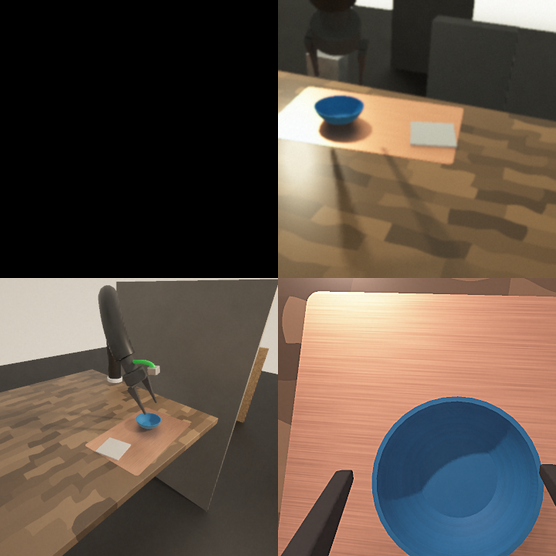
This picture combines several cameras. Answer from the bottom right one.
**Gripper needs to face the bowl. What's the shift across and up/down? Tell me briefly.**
Needs 1.1 cm to the right and 4.6 cm down to point at the bowl.

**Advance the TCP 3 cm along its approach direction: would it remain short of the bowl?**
Yes

